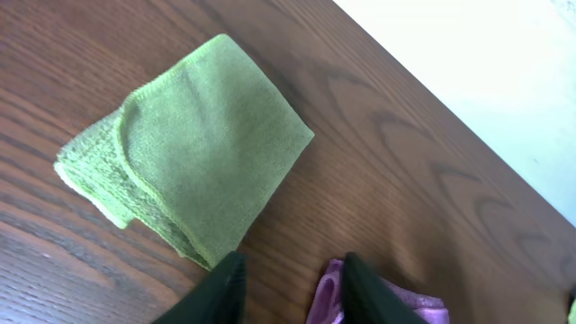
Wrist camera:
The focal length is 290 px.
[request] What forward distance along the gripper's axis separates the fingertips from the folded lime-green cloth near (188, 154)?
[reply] 4.0 in
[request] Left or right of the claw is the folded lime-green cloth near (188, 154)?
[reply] Left
